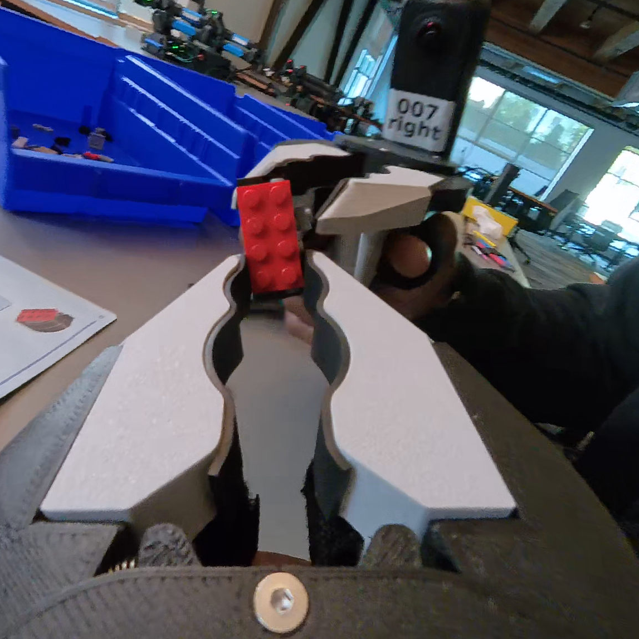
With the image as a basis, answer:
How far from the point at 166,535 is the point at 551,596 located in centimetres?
4.8

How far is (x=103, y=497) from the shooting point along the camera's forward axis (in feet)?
0.209

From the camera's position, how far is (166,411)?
3.04 inches

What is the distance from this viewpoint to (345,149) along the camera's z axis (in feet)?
0.801

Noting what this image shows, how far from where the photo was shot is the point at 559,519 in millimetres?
67

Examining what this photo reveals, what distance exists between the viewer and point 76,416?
0.075m

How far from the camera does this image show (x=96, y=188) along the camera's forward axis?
0.334 meters

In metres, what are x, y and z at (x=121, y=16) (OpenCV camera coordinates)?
(-1.600, -2.416, 3.329)

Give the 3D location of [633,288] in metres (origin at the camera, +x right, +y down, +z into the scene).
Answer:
(0.242, -0.026, 0.376)

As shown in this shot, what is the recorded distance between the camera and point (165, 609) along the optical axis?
0.164ft

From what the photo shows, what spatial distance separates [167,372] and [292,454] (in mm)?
180

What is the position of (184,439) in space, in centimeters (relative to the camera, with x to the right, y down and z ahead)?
(-2.3, 2.0, 7.3)

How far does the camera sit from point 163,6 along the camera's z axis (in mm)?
2028

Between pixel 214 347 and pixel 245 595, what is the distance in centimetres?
5.0

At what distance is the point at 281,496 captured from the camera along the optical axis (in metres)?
0.225
